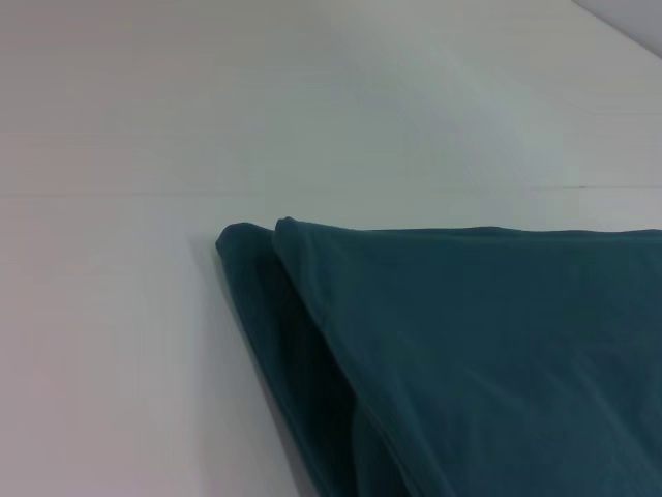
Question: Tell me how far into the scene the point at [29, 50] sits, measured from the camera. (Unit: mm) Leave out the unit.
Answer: 412

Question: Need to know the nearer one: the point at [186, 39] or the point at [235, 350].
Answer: point at [235, 350]

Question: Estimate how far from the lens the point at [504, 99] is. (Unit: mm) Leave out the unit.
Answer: 592

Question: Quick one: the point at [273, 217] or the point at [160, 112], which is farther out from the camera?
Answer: point at [160, 112]

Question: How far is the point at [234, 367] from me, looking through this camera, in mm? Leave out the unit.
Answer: 262

